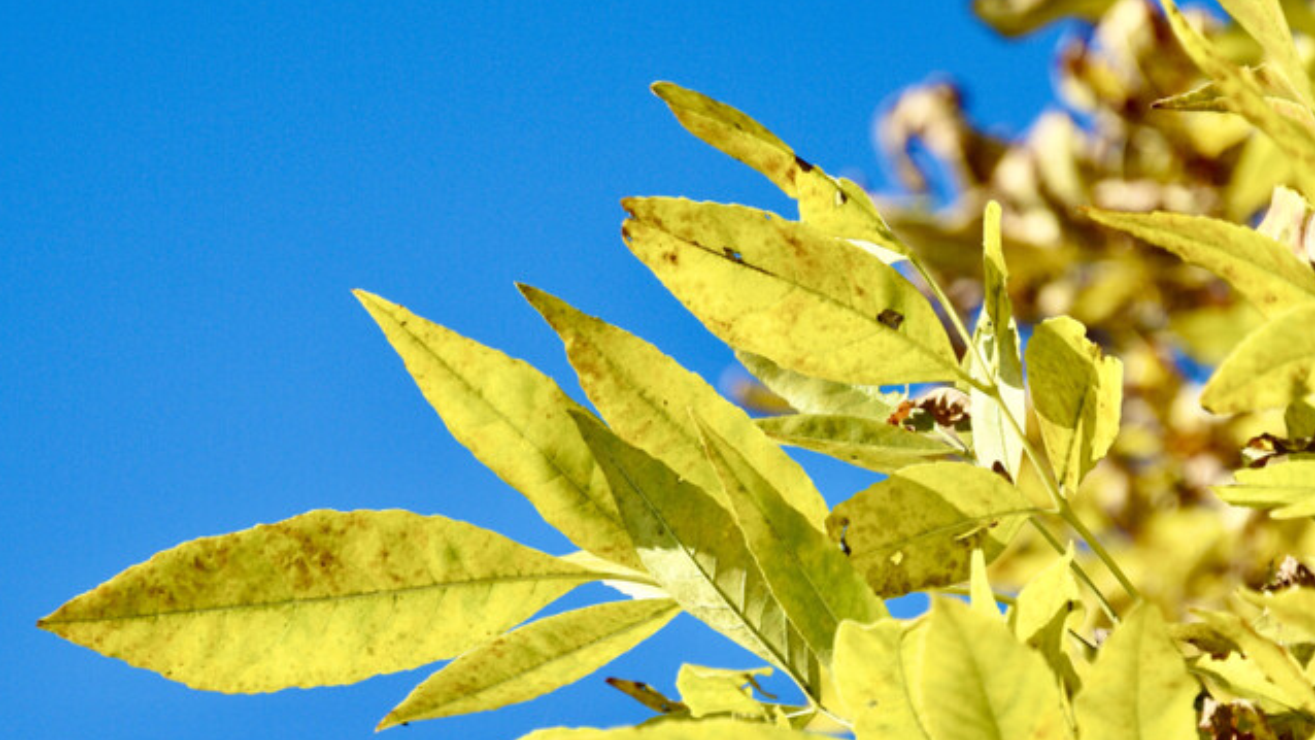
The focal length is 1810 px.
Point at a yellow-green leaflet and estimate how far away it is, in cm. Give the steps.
Location: (314, 600)
Endpoints: (42, 625), (586, 572)
Size in pixels = √((586 − 42)² + (625 − 572)²) = 547 px
True size ≈ 9.5 cm
Depth = focal length × true size ÷ size in pixels = 1810 × 9.5 ÷ 547 = 31.4 cm
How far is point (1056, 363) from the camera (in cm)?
35.0
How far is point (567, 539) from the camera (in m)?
0.335
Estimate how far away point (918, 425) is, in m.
0.398
